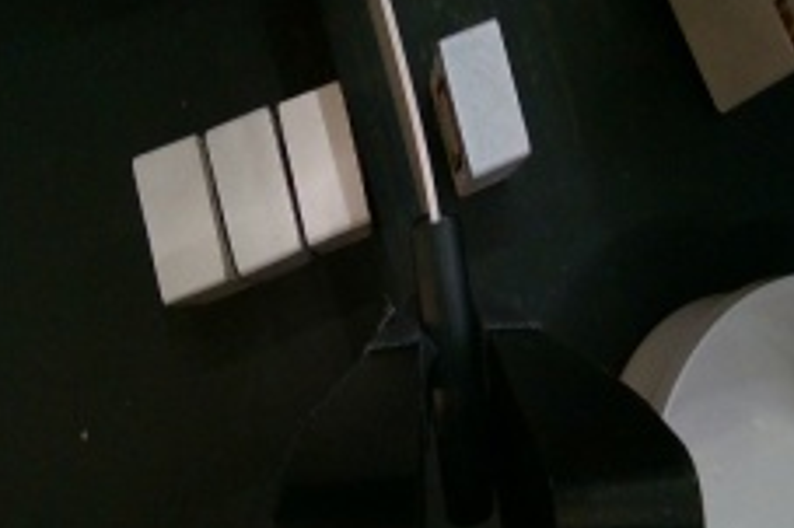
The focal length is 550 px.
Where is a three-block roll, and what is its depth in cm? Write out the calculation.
Location: (246, 201)
Endpoints: (148, 235), (355, 159)
Apparent span = √((355 − 148)² + (235 − 159)²) = 221 px
True span ≈ 7.2 cm
Depth = focal length × true span ÷ apparent span = 550 × 7.2 ÷ 221 = 17.9 cm
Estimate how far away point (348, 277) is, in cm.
22.6
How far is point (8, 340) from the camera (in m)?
0.211
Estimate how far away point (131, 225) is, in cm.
21.9
